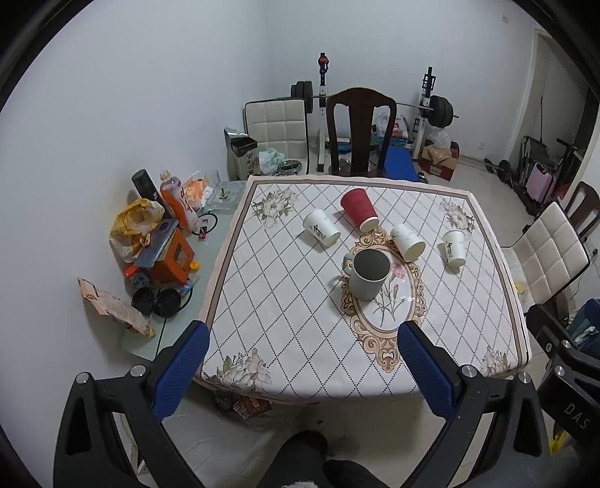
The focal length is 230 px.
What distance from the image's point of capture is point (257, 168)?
1262mm

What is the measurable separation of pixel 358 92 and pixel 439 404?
141.6cm

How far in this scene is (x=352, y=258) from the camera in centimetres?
49.7

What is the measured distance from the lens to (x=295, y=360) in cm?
45.6

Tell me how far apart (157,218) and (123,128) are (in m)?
0.308

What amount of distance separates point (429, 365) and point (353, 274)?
409 mm

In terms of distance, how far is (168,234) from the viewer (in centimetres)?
52.8

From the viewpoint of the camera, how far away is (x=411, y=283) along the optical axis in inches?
21.51

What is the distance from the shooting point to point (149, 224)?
53.9 cm

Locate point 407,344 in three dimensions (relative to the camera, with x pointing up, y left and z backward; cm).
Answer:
(-4.3, -5.1, -9.7)

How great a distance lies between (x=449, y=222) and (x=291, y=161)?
108.6cm

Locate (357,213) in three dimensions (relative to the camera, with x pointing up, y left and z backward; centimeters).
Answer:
(11.5, -15.5, -62.7)

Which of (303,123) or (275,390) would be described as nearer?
(275,390)

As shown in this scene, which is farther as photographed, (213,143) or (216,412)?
(213,143)

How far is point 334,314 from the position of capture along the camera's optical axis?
51.4cm

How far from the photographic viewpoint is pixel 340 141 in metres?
2.275

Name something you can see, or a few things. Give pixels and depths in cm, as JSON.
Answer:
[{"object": "orange box", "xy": [169, 258], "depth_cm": 51.1}, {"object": "patterned table", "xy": [285, 300], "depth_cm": 54.5}, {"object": "grey mug", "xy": [366, 274], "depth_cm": 50.1}, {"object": "dark wooden chair", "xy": [360, 135], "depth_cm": 123.4}, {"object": "red paper cup", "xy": [360, 209], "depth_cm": 62.3}]

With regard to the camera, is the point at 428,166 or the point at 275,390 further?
the point at 428,166
